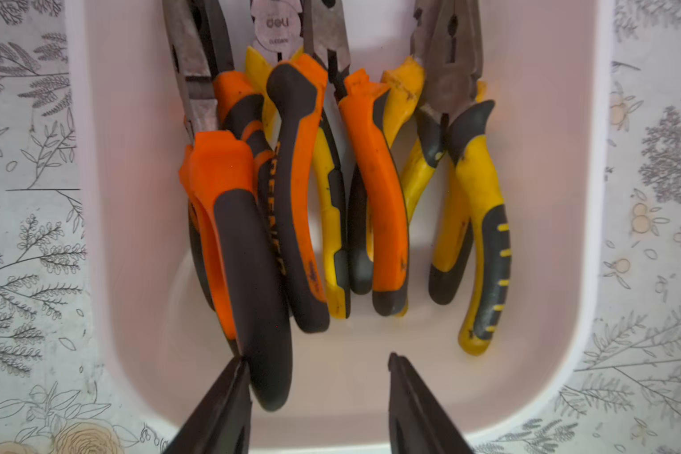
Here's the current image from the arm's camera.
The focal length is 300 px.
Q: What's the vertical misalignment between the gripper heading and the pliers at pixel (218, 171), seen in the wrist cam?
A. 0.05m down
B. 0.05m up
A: B
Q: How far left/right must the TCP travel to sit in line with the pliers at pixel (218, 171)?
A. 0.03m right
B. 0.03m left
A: B
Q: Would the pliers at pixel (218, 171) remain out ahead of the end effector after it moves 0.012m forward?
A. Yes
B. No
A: A
